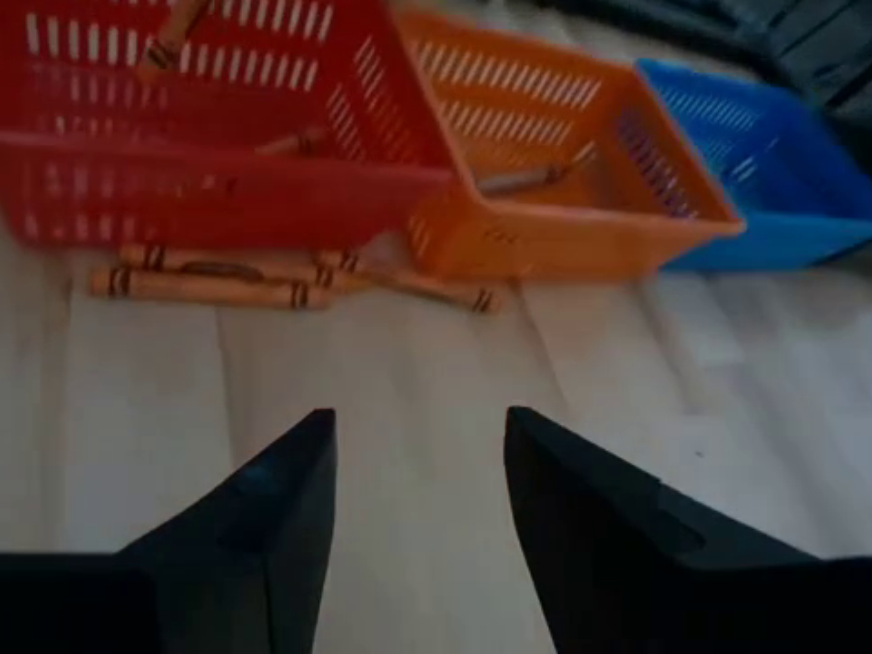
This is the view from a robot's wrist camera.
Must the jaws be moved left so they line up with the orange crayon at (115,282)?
yes
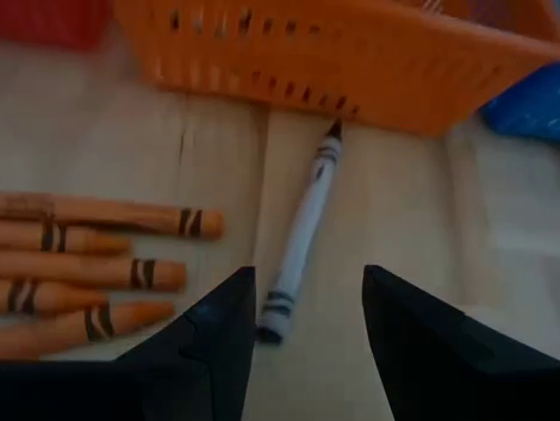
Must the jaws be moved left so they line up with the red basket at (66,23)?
yes
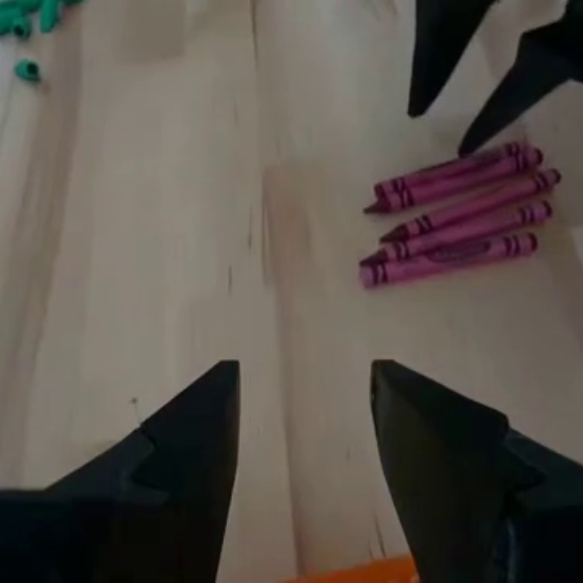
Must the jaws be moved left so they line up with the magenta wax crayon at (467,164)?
no
